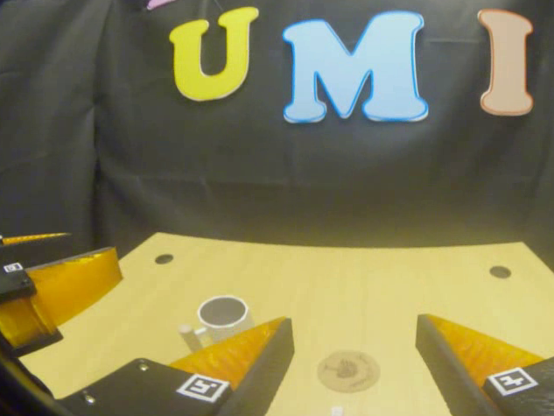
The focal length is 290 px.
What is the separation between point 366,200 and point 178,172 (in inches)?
22.13

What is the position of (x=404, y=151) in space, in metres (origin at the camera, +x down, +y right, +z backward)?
(-0.145, 0.275, -0.575)

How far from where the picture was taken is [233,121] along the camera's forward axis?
0.715 meters

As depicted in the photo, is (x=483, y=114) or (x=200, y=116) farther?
(x=200, y=116)

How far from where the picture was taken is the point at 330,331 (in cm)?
42.9

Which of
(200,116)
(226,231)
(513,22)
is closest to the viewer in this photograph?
(513,22)

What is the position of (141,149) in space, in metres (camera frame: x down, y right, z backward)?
(-0.217, -0.470, -0.879)

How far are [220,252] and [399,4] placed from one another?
827mm

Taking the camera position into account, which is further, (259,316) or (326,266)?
(326,266)

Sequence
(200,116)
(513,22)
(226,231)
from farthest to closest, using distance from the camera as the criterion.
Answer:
(226,231) > (200,116) > (513,22)

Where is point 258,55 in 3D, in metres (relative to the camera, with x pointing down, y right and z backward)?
(-0.426, -0.069, -0.629)

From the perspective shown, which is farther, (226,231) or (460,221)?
(226,231)

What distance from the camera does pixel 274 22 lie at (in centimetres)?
58.4

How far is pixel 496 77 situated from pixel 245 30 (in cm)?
62.6

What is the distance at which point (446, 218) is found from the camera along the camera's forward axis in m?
0.599

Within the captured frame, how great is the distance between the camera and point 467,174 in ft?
1.783

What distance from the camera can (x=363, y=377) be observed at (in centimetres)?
32.1

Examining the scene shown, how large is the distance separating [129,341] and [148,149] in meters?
0.668

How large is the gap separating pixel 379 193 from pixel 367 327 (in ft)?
1.160

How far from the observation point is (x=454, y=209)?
23.02 inches

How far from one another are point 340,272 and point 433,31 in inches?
25.69

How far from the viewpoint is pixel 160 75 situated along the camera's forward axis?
2.509ft

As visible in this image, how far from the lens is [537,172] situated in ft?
1.536
